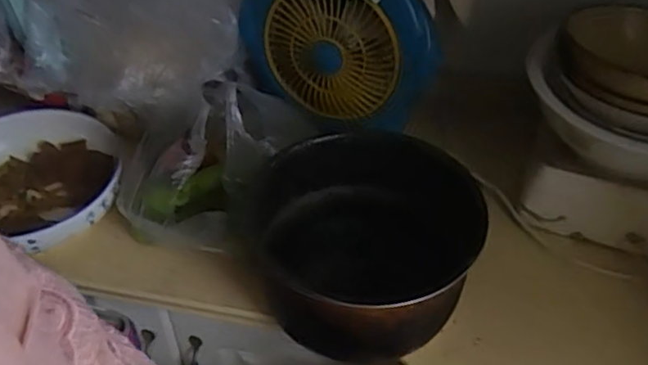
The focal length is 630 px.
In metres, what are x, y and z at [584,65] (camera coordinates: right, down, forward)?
(0.238, -0.106, 0.591)

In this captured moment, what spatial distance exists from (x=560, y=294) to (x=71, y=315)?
0.557m

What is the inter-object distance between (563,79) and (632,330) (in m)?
0.269

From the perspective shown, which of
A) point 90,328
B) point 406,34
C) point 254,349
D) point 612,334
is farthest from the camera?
point 254,349

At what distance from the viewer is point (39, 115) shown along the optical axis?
80.2 centimetres

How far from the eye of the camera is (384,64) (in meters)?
0.765

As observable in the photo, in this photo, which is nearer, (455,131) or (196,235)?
(196,235)

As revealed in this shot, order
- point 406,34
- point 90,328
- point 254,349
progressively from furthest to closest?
point 254,349 → point 406,34 → point 90,328

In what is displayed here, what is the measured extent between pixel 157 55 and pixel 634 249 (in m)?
0.594

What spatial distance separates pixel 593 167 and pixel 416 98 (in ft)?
0.881

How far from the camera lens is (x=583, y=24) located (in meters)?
0.674

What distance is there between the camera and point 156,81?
0.758 meters

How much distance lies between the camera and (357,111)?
827mm

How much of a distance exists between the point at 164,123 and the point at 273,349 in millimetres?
321

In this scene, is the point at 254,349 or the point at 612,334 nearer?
the point at 612,334

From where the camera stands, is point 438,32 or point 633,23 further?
point 438,32

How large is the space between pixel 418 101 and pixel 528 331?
343mm

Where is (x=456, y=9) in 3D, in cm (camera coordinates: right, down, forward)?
(15.7, -20.5, 77.1)

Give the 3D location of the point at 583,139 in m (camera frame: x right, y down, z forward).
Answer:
(0.251, -0.041, 0.620)

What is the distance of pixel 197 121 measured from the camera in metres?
0.721

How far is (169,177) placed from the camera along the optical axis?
67.6cm

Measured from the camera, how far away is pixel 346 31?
2.473 feet

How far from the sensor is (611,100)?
595mm
